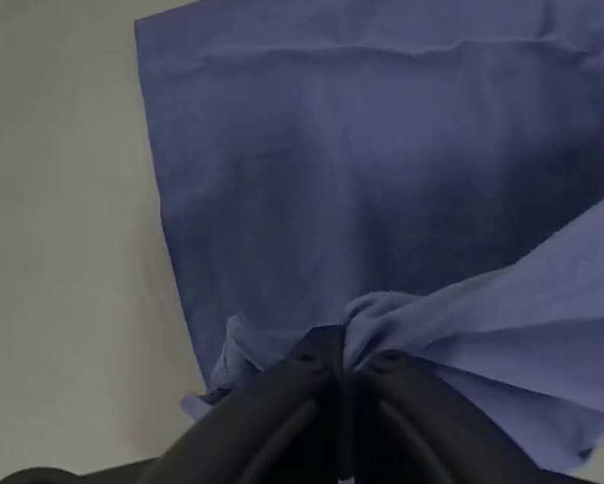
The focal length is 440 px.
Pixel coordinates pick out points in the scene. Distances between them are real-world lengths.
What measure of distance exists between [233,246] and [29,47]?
270 millimetres

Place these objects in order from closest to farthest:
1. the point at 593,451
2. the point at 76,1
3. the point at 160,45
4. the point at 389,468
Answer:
the point at 389,468, the point at 593,451, the point at 160,45, the point at 76,1

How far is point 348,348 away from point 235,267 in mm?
111

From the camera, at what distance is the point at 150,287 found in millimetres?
216

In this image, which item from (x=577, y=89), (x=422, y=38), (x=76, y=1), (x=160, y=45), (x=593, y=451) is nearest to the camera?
(x=593, y=451)

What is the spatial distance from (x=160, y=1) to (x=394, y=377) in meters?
0.322

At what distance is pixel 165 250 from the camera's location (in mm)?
221

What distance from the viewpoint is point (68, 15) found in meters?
0.308

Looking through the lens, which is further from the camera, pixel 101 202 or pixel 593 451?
pixel 101 202

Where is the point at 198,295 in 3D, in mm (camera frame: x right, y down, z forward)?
(-50, 27, 210)

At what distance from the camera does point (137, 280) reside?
8.59 inches

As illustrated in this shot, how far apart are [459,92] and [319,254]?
0.122 meters

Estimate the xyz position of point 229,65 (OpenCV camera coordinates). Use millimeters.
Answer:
(-48, -109, 257)

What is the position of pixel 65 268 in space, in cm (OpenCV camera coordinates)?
(-13.3, 2.0, 22.6)

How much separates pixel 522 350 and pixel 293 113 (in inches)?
6.71

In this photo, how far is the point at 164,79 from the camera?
0.851ft

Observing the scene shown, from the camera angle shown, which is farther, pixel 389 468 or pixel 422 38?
pixel 422 38

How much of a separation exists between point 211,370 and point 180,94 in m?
0.163

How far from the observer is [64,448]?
195 mm

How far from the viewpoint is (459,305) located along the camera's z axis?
0.130 m

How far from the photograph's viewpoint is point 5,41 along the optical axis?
313mm

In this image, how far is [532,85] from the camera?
0.218m

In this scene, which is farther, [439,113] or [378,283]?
[439,113]
